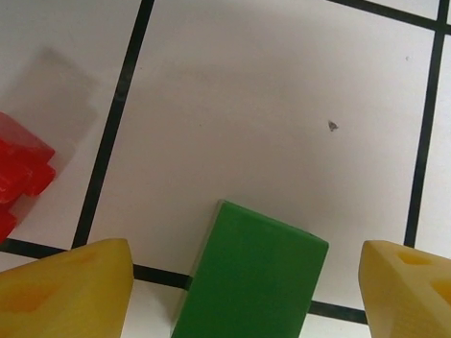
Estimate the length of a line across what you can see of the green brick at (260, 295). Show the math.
Real size: about 3.2 cm
Edge pixels: (196, 273), (306, 312)
Size in the image = sqrt((306 - 196)^2 + (312 - 273)^2) = 117 px
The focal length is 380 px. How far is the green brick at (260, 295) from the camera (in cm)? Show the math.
Depth = focal length * real size / size in the image = 380 * 3.2 / 117 = 10.4 cm
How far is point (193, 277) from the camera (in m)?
0.10
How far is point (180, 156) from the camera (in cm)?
11.6
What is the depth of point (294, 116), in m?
0.12
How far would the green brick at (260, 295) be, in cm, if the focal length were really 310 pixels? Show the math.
Depth = focal length * real size / size in the image = 310 * 3.2 / 117 = 8.5 cm
